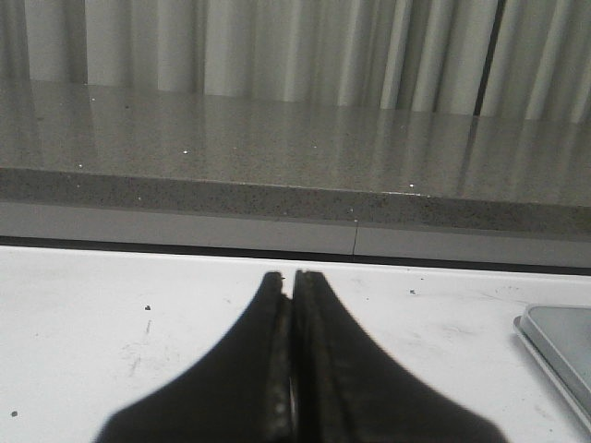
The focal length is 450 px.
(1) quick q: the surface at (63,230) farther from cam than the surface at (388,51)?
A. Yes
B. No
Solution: B
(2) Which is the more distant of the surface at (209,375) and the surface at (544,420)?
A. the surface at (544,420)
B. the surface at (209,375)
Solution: A
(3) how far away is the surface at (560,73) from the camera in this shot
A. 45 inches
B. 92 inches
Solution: A
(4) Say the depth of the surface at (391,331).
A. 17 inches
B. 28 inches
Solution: A
